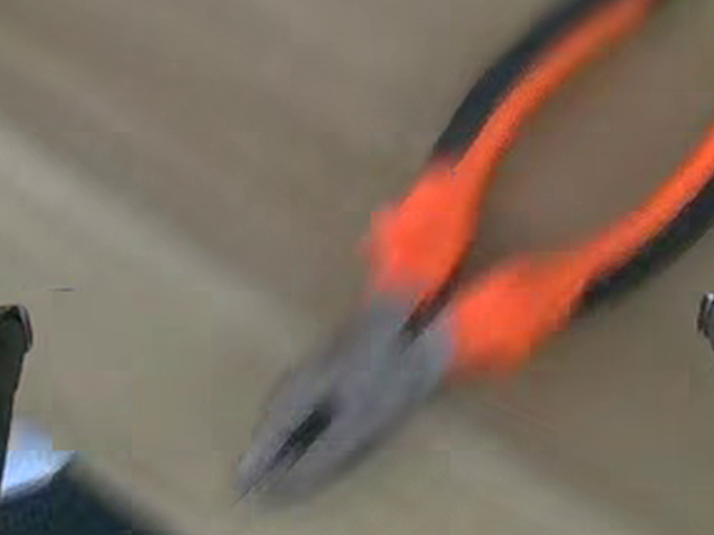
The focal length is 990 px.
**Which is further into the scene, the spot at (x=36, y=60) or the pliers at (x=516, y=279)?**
The spot at (x=36, y=60)

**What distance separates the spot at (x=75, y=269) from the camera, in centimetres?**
21.9 centimetres

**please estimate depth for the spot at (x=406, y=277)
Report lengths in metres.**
0.197 metres

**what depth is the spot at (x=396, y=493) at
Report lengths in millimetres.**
207 millimetres

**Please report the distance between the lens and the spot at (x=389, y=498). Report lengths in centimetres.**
20.7 centimetres

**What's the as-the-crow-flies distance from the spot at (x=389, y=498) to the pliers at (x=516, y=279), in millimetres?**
53 millimetres

